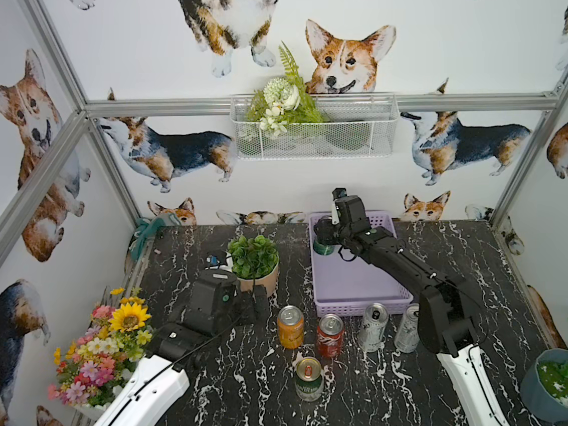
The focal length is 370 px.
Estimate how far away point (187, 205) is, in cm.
121.4
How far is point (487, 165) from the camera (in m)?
1.12
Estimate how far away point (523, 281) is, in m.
1.16
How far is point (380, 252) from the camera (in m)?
0.78
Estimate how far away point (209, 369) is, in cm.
92.9
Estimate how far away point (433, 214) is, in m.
1.27
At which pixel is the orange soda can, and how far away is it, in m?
(291, 320), 0.893 m
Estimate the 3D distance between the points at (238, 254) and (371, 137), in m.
0.44
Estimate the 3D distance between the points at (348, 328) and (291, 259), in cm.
29.1
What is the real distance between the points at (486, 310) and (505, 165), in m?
0.44
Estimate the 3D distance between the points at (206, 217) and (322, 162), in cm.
43.3
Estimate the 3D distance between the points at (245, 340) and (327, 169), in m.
0.55
